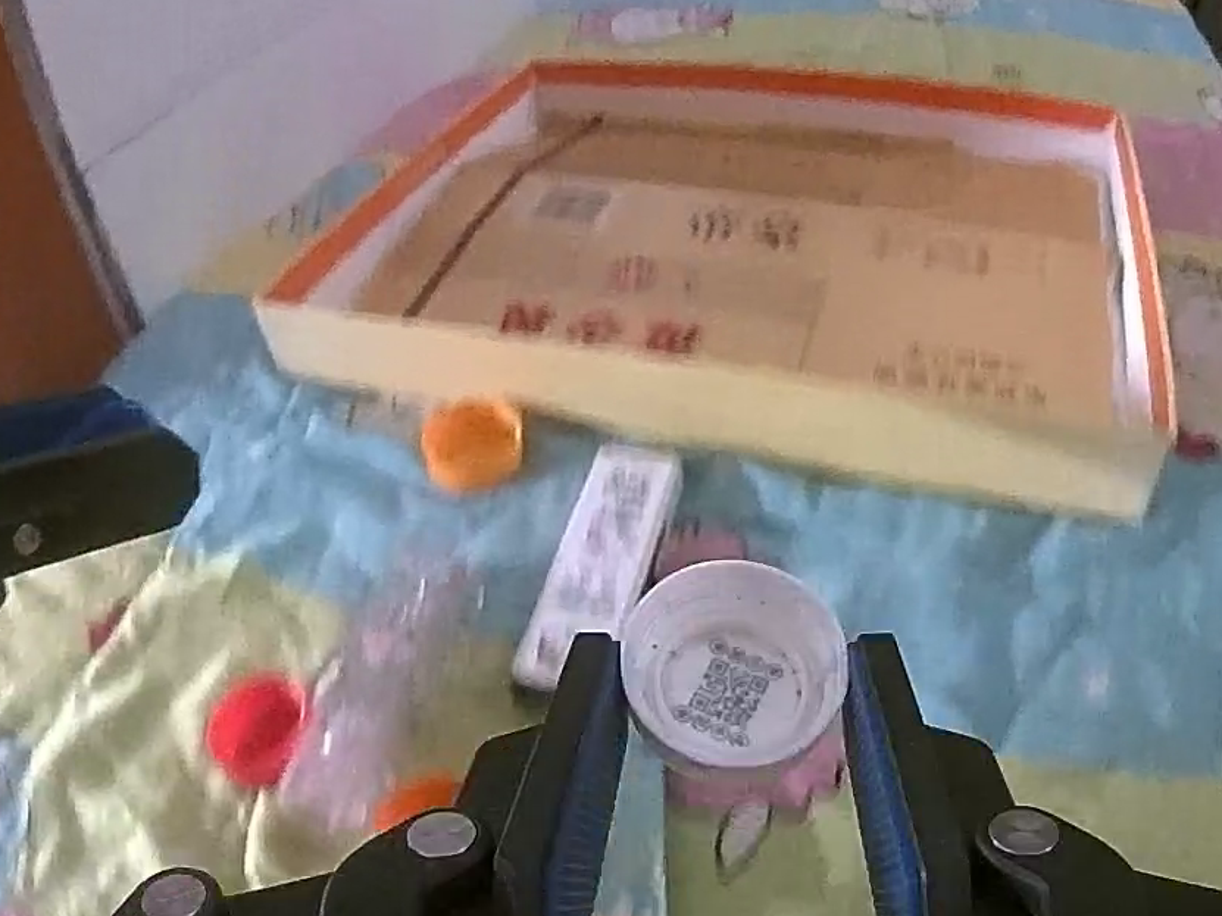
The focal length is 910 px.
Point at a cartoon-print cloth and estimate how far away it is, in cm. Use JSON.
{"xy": [1199, 591], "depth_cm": 21.8}
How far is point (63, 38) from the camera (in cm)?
26.6
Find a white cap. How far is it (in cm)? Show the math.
Pixel: (734, 687)
Edge pixels: (731, 778), (735, 559)
Span in the image = √((735 - 731)² + (778 - 559)²) = 219 px
True span ≈ 3.1 cm
Depth = focal length · true span / span in the image = 910 · 3.1 / 219 = 12.9 cm
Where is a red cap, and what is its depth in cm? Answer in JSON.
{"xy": [253, 724], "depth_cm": 19.3}
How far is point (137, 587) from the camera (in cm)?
23.3
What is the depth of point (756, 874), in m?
0.173
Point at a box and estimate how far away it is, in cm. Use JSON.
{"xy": [1146, 302], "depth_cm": 27.5}
